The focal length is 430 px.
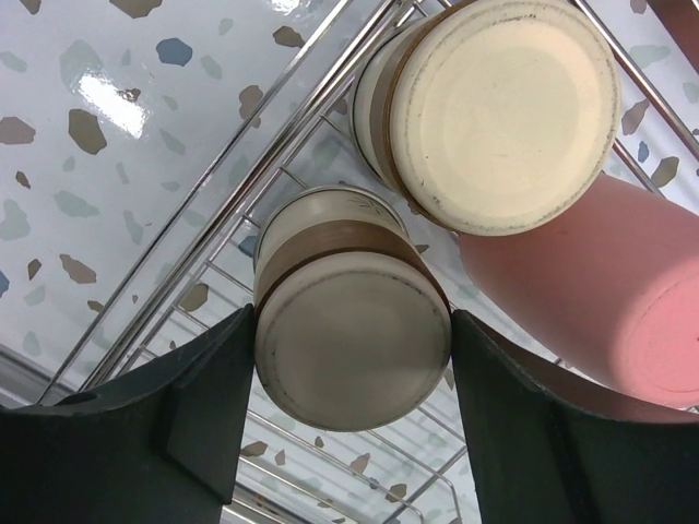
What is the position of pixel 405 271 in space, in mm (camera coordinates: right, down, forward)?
(14, 1, 128)

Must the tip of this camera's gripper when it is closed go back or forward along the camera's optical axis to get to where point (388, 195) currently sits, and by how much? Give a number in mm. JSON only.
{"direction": "forward", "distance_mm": 83}

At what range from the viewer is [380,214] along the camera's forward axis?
6.98 inches

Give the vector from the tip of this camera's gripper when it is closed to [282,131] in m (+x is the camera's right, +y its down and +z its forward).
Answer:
(-0.037, -0.087, 0.066)

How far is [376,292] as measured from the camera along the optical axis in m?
0.128

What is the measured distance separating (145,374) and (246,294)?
0.513 ft

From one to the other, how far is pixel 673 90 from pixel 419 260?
198 millimetres

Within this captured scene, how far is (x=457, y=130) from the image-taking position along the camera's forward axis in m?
0.113

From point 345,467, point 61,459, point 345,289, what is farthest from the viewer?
point 345,467

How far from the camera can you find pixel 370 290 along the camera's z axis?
127mm

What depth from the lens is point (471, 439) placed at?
4.77 inches

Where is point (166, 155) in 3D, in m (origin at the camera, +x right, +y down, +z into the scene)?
(-0.095, -0.056, 0.213)

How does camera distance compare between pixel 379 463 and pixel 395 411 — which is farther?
pixel 379 463

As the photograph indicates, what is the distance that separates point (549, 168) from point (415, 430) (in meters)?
0.223

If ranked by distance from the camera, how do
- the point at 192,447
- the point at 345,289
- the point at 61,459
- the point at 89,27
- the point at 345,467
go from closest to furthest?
the point at 61,459
the point at 192,447
the point at 345,289
the point at 89,27
the point at 345,467

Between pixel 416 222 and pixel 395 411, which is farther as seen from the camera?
pixel 416 222

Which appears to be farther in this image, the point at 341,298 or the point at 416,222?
the point at 416,222

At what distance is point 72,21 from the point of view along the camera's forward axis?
18.8cm

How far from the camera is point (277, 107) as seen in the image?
21.1 cm

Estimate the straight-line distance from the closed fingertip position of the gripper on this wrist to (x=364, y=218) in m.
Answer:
0.037

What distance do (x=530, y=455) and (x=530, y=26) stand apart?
0.328 ft

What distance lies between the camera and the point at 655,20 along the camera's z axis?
21.7 centimetres

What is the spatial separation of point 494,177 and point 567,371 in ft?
0.184

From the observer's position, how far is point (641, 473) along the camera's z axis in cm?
5.3

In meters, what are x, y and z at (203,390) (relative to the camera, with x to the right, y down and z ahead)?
(-0.034, 0.027, 0.095)

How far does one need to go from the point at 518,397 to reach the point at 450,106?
0.240 feet

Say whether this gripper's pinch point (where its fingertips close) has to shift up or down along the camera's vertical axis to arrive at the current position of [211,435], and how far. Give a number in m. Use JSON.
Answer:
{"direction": "down", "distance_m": 0.021}
